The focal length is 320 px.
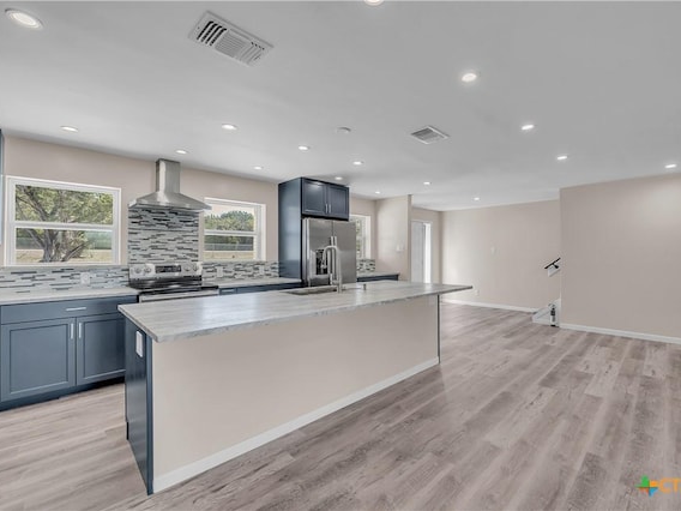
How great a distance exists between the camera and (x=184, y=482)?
1.80 metres

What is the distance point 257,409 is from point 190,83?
223 cm

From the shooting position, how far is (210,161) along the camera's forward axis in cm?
400

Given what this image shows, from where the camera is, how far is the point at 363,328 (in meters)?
2.78

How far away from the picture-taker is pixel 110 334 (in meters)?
3.19

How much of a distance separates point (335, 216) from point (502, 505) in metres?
4.29

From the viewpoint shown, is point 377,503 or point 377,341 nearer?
point 377,503

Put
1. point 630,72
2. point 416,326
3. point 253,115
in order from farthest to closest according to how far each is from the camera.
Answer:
point 416,326, point 253,115, point 630,72

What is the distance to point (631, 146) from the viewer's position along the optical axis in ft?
10.6

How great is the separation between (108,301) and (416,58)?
3399mm

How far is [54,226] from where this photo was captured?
3.50 m

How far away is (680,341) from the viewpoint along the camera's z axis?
4208mm

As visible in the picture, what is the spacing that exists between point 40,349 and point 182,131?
2.27 metres

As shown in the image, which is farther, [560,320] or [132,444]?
[560,320]

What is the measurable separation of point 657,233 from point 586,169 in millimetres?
1550

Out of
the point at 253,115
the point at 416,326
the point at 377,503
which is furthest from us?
the point at 416,326

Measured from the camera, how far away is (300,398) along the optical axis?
92.4 inches

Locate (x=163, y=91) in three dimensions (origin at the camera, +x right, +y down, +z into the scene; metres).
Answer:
(-1.24, -1.16, 2.31)

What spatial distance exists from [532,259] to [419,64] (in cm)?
634

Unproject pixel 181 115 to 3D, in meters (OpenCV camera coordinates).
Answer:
(-1.30, -1.16, 2.69)

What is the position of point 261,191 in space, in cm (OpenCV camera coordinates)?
(-122, -101, 505)

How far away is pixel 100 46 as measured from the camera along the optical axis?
1.82 m
